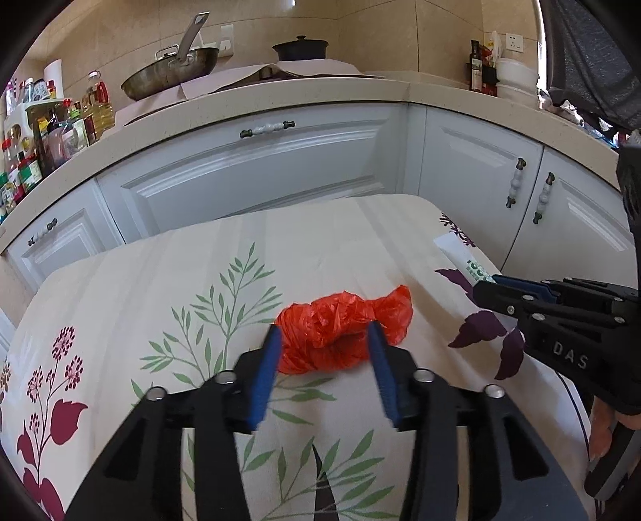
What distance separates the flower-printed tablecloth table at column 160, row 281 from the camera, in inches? 9.0 inches
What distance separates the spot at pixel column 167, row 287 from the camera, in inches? 8.7 inches
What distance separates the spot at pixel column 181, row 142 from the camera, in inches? 15.1 inches
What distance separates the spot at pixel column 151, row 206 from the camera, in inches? 16.9 inches
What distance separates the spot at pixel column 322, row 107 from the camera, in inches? 18.6 inches
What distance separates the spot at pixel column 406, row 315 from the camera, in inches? 5.5 inches
